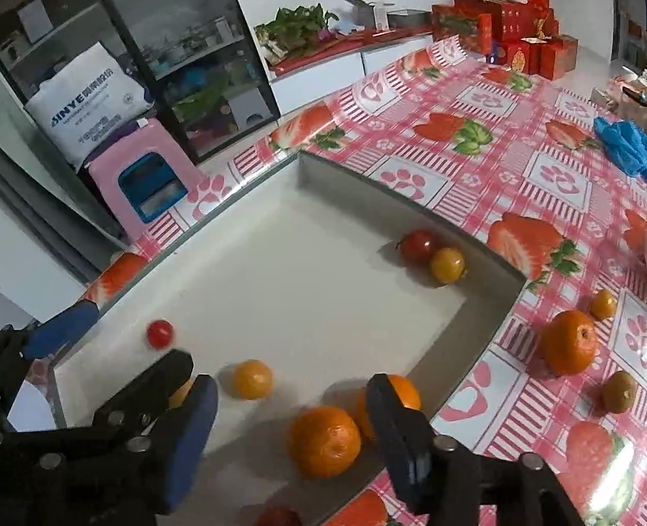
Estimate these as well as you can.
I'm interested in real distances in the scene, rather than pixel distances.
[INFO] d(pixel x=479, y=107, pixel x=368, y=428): 40.6 cm
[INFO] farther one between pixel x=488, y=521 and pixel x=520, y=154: pixel x=520, y=154
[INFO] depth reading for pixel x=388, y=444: 8.3 cm
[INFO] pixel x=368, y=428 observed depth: 14.0 cm
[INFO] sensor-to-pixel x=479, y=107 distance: 35.3 cm
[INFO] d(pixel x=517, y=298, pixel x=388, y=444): 12.2 cm
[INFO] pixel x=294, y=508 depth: 13.5 cm
